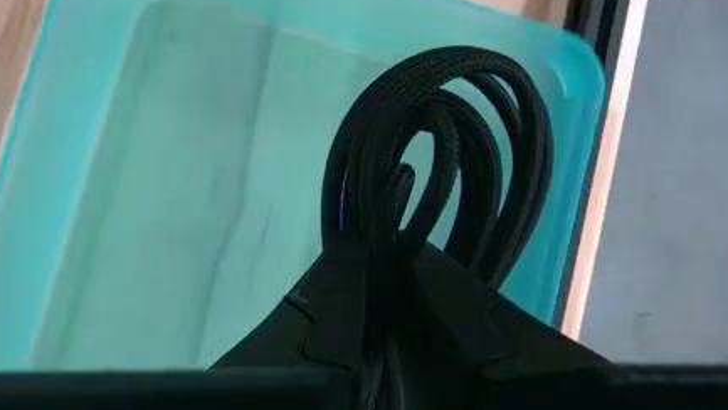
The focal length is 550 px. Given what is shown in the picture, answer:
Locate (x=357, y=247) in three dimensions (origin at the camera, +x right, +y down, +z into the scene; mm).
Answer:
(-1, 7, 98)

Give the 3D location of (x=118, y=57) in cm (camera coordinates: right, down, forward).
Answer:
(-10.1, -6.0, 21.6)

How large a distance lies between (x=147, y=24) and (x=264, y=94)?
5.7 cm

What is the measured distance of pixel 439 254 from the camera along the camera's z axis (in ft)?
0.308

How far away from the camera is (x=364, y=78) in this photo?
0.782 ft

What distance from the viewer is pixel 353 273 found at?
3.37 inches

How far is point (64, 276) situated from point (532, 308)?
7.07 inches

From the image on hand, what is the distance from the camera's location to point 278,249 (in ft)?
0.764

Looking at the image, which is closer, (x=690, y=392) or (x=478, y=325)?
(x=690, y=392)

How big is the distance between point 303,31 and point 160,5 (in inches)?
2.39

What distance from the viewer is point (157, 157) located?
0.221 m

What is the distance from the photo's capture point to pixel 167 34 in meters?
0.220

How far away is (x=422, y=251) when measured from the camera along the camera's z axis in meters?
0.096

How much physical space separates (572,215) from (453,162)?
0.105 m

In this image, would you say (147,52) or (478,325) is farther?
(147,52)

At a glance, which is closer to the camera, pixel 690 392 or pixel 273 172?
pixel 690 392

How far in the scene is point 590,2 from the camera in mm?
249
